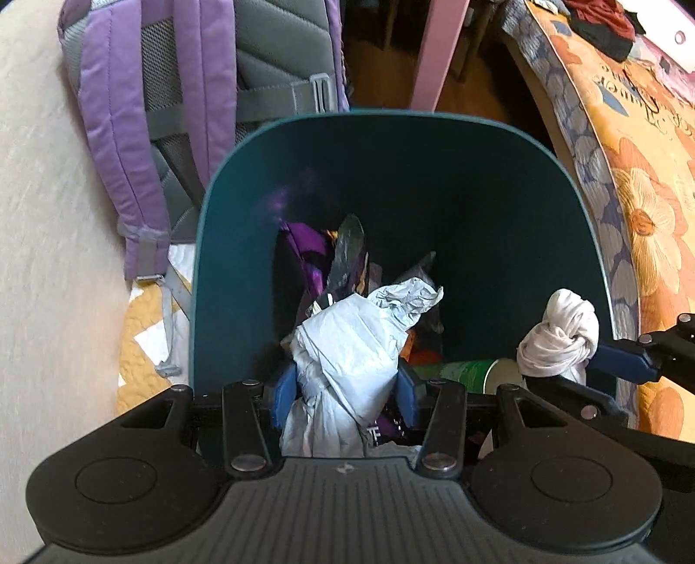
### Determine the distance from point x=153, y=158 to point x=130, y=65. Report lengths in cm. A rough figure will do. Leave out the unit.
12

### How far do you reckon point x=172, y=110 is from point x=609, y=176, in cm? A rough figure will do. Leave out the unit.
86

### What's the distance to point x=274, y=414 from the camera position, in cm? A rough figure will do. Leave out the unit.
10

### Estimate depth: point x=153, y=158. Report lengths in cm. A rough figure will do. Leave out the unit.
29

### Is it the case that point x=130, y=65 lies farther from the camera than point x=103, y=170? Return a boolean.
False

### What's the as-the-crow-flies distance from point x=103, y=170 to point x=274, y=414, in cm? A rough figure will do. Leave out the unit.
31

